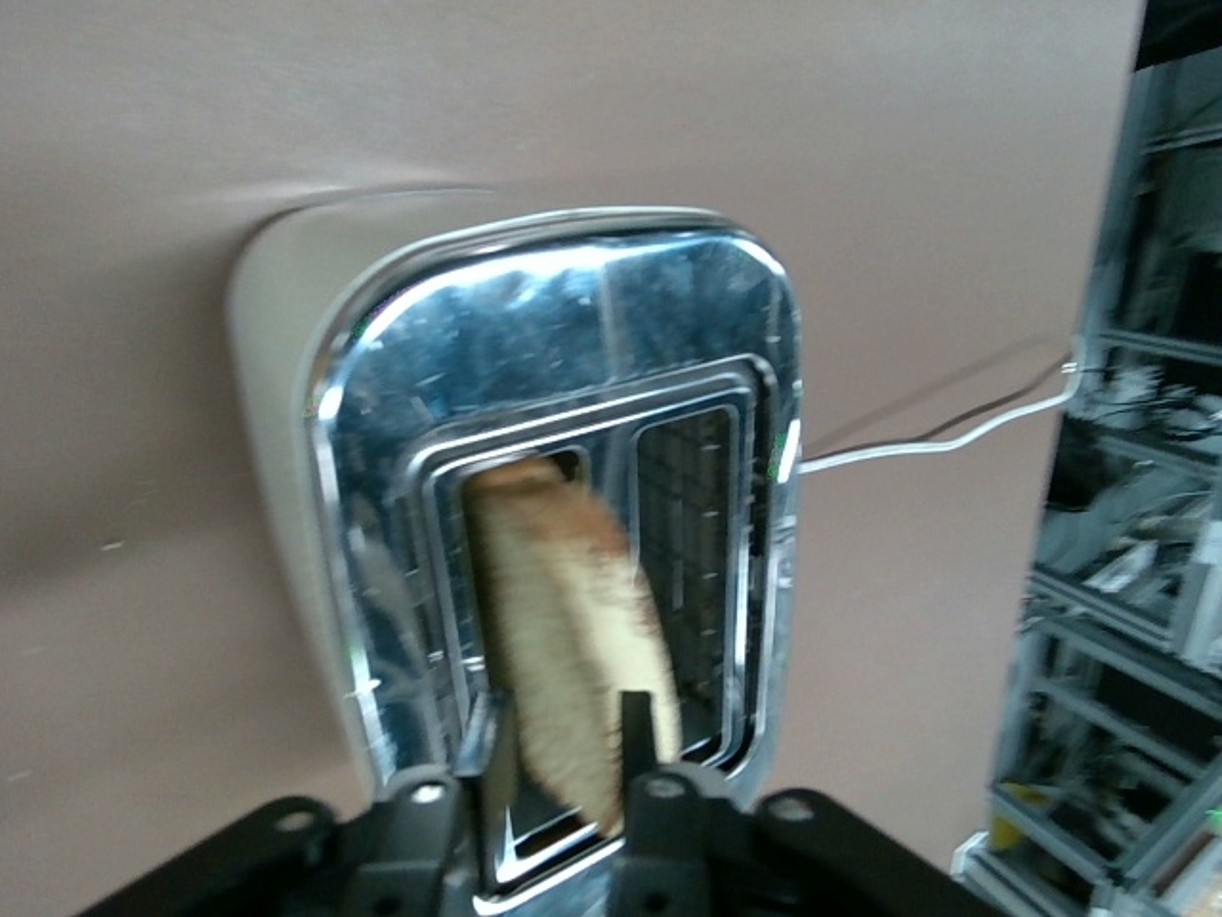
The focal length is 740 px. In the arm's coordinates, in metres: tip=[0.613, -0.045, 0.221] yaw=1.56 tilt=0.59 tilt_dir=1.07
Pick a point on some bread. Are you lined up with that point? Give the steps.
Bread: at (566, 602)
Spot straight below the gripper: (497, 642)
Gap right in the picture ≈ 0.013 m
Gap up in the picture ≈ 0.016 m
Picture right, in the arm's axes = (cos(yaw), sin(yaw)) = (cos(1.56), sin(1.56)) = (0.011, 1.000)
Picture up, in the arm's axes = (-sin(yaw), cos(yaw)) = (-1.000, 0.011)
Move = gap right * picture right + gap up * picture up = 0.013 * (0.011, 1.000) + 0.016 * (-1.000, 0.011) = (-0.016, 0.013) m
New position = tip + move = (0.613, -0.045) + (-0.016, 0.013) = (0.597, -0.032) m
Length of the move = sqrt((-0.016)^2 + 0.013^2) = 0.021 m
Lined up (within 0.02 m)? 0.021 >= 0.02, so no
